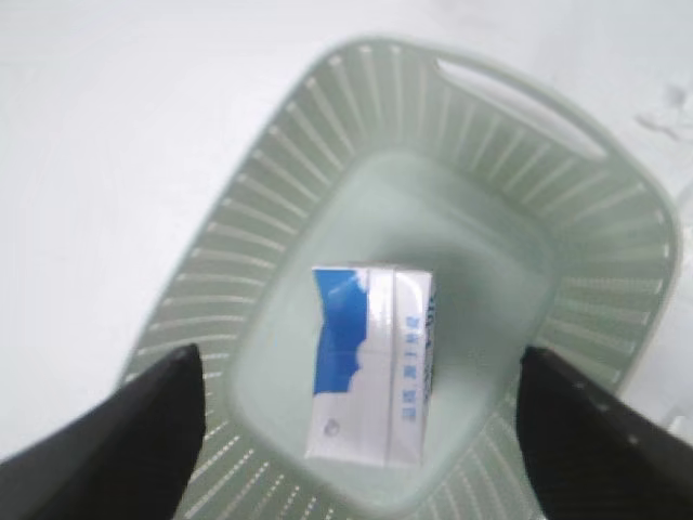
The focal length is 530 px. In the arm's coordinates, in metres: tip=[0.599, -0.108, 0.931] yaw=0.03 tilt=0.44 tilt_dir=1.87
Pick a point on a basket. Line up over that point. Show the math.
Basket: pixel (405, 154)
Where the gripper would land: (390, 329)
Gap right in the image: about 0.008 m
Gap up in the image: about 0.089 m
Image right, in the arm's axes = (cos(yaw), sin(yaw)) = (cos(0.03), sin(0.03)) = (1.000, 0.030)
Image up, in the arm's axes = (-sin(yaw), cos(yaw)) = (-0.030, 1.000)
Move = gap right * image right + gap up * image up = 0.008 * (1.000, 0.030) + 0.089 * (-0.030, 1.000) = (0.005, 0.089) m
Goal = tip + move = (0.599, -0.108) + (0.005, 0.089) = (0.604, -0.019) m
Length of the move = sqrt(0.005^2 + 0.089^2) = 0.089 m
Already lined up (within 0.02 m)? 0.089 >= 0.02, so no
